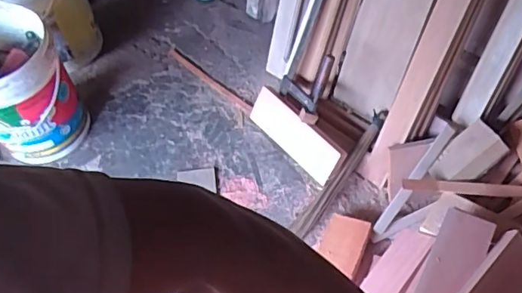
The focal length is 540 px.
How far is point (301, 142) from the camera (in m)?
1.55
